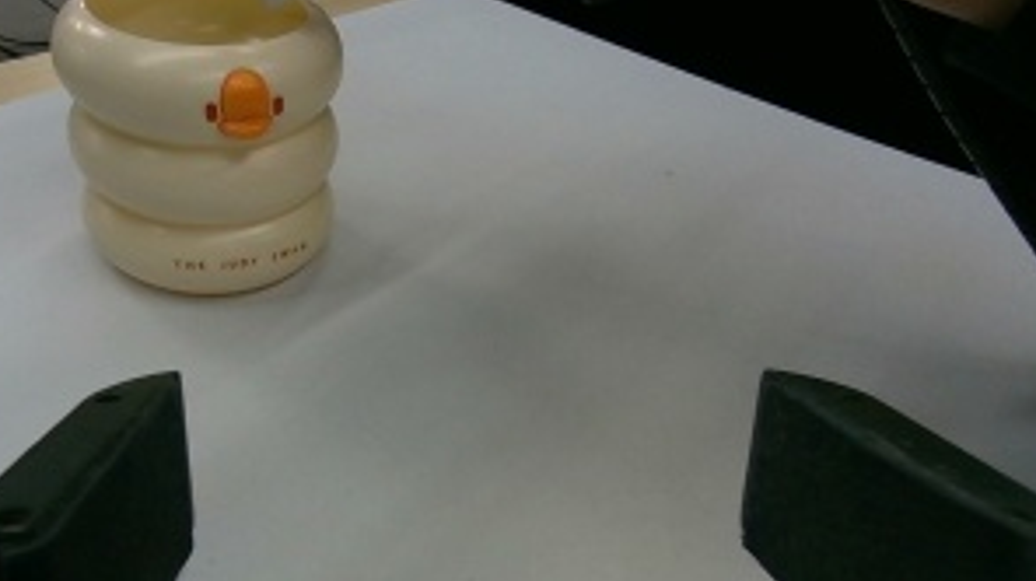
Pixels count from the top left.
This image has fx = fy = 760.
(1) How much is the width of the small orange beak-like knob? Round it. Reply in plain English.
Solution: From the image, the width of the small orange beak-like knob is estimated at 2cm.
